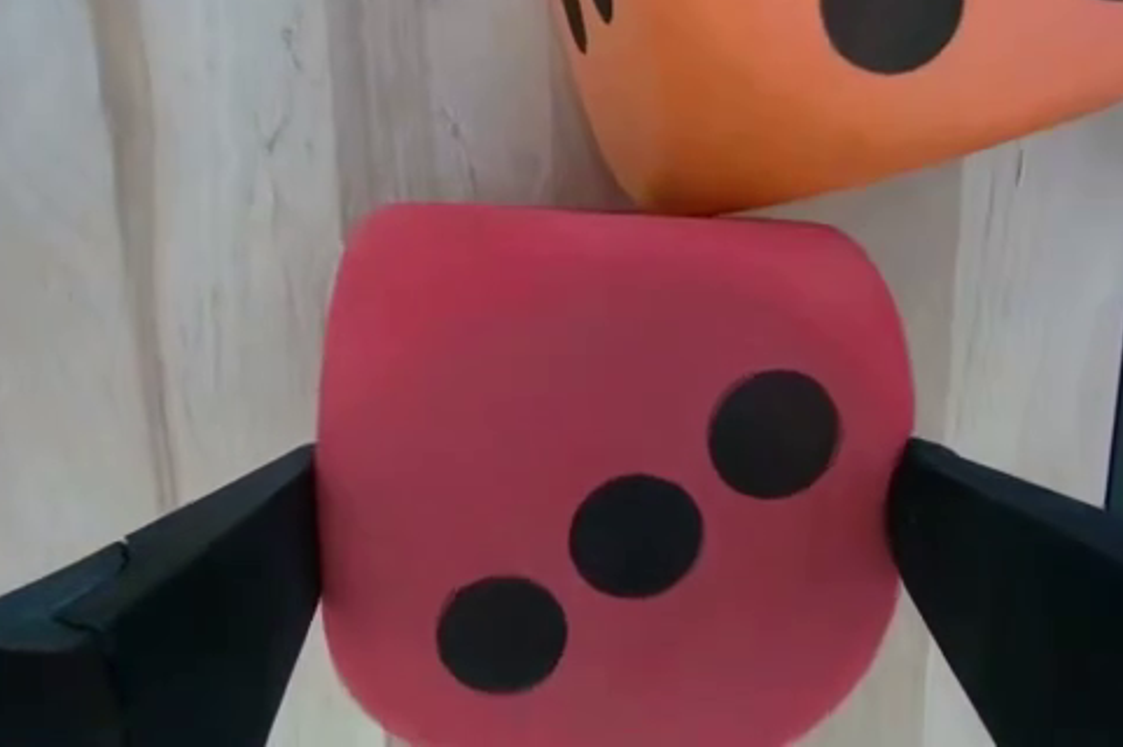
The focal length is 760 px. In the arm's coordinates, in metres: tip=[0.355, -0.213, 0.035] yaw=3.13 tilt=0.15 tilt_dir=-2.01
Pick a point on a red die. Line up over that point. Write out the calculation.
Red die: at (598, 468)
Where the gripper would land: (605, 467)
Error right in the picture ≈ -0.003 m
Error up in the picture ≈ 0.005 m
Picture right, in the arm's axes = (cos(yaw), sin(yaw)) = (cos(3.13), sin(3.13)) = (-1.000, 0.012)
Picture up, in the arm's axes = (-sin(yaw), cos(yaw)) = (-0.012, -1.000)
Move = error right × picture right + error up × picture up = -0.003 × (-1.000, 0.012) + 0.005 × (-0.012, -1.000) = (0.003, -0.005) m
Target = tip + move = (0.355, -0.213) + (0.003, -0.005) = (0.358, -0.218) m
Length of the move = √(0.003² + (-0.005)²) = 0.006 m
Lined up to begin with (within 0.02 m)? 0.006 < 0.02, so yes
